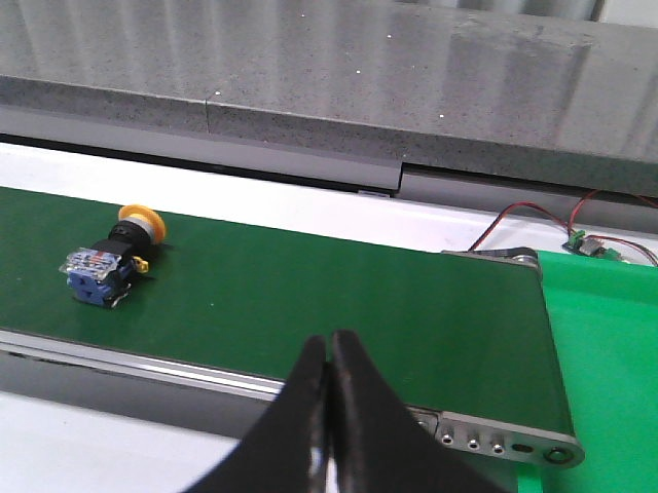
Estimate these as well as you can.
Of the spot at (299,162) and the spot at (478,295), the shallower in depth is the spot at (478,295).
The camera sees the spot at (528,354) at a depth of 336 millimetres.
From the viewpoint of this photo, the spot at (359,418) is 77 millimetres away.
Measured from the camera, the spot at (189,152) is 626 millimetres away.
The spot at (119,326) sits 339 millimetres from the camera.
Seen from the camera, the spot at (43,364) lies at a depth of 342 millimetres.
